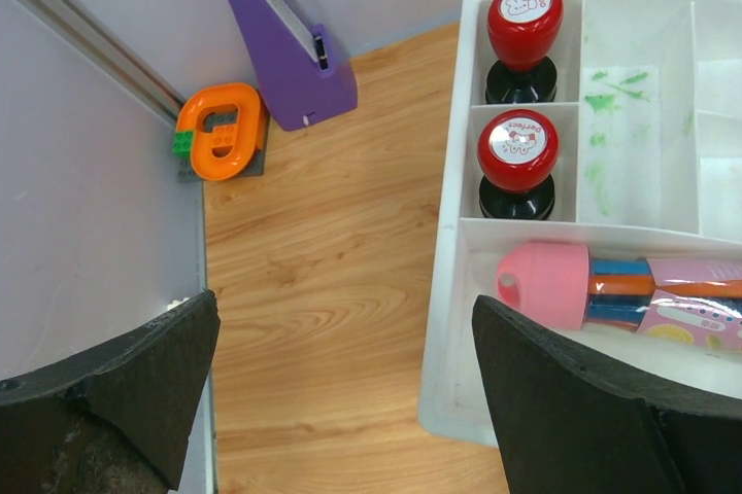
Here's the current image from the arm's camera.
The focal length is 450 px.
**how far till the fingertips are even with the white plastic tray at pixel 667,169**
Approx. 4.1 inches.

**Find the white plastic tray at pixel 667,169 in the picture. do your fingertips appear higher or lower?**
In the picture, the fingertips appear lower than the white plastic tray at pixel 667,169.

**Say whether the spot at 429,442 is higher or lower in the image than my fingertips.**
The spot at 429,442 is lower in the image.

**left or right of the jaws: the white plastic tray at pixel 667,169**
Right, as far as I can tell.

